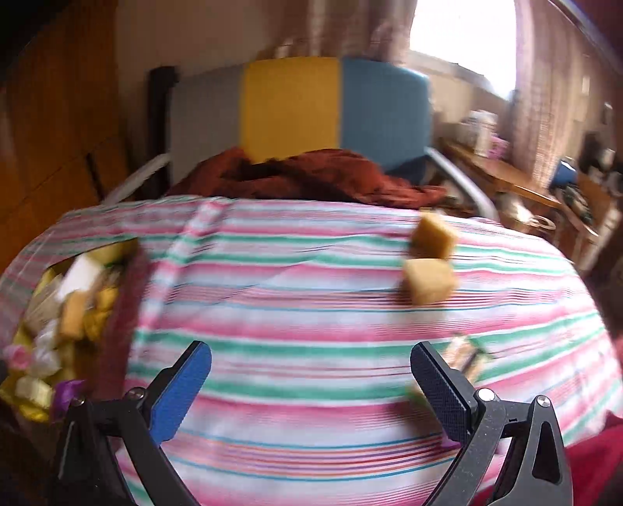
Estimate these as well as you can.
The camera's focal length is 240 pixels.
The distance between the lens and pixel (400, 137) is 790 mm.
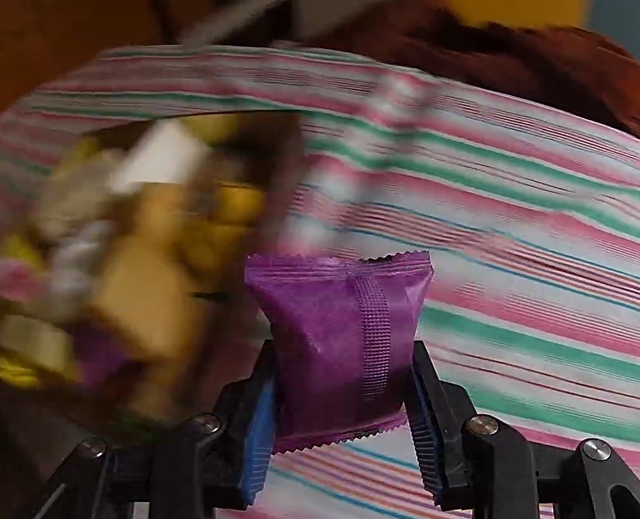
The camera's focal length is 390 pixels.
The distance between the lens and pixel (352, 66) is 447 mm.
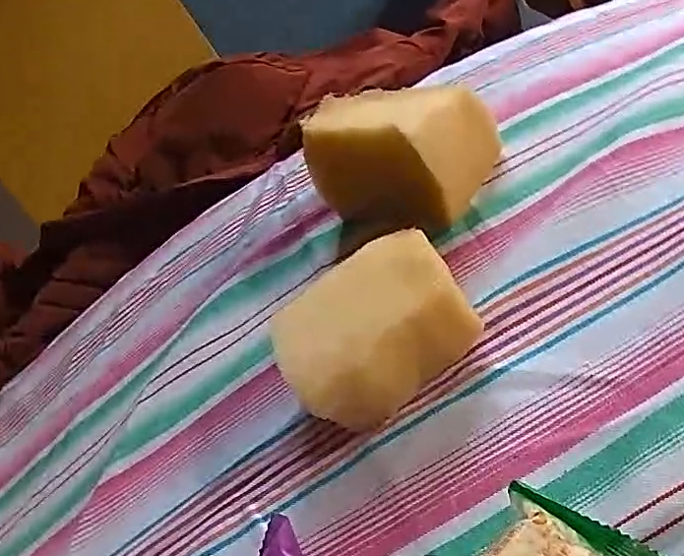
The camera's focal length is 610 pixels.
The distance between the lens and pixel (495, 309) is 225 mm.
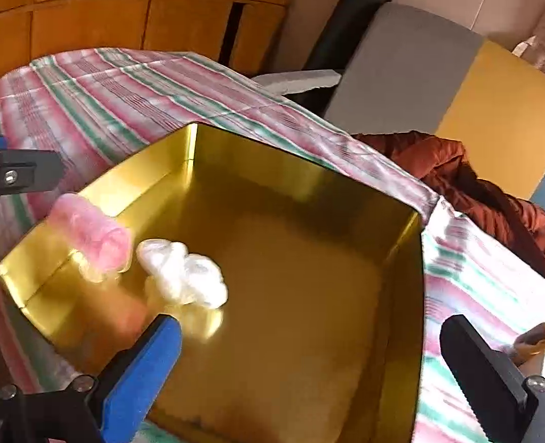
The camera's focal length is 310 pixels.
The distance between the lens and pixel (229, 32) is 1093 mm.
